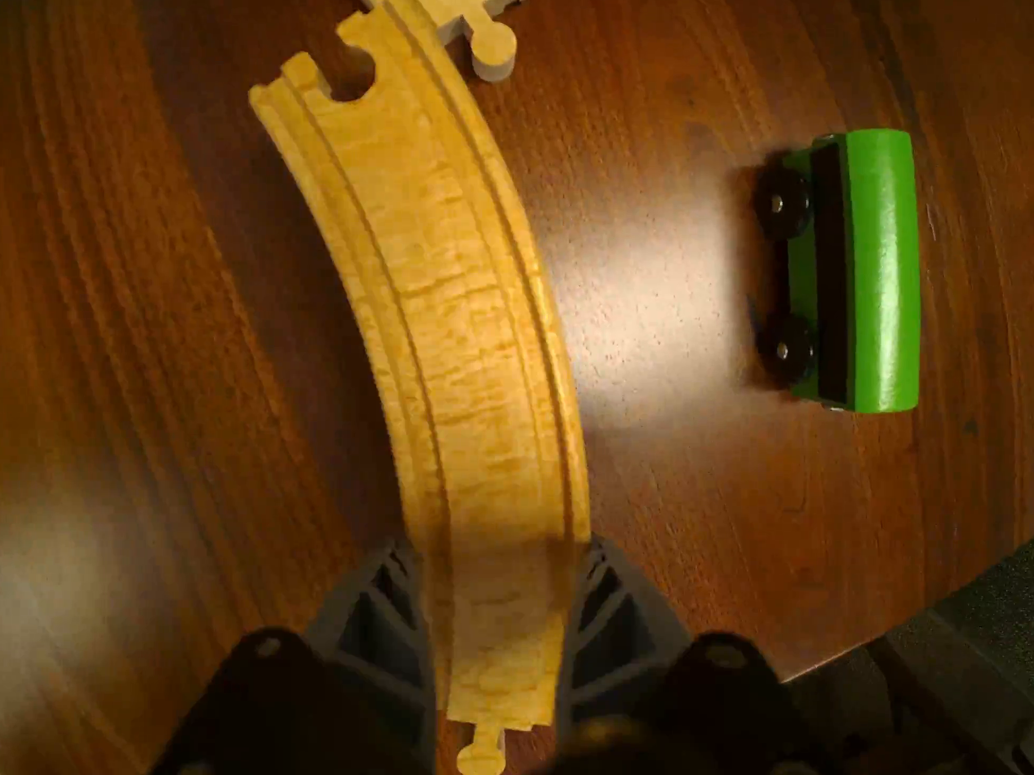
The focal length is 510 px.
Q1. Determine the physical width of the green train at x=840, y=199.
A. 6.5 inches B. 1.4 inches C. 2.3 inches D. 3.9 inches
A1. B

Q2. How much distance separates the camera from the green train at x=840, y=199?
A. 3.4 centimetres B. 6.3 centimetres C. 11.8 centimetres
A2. C

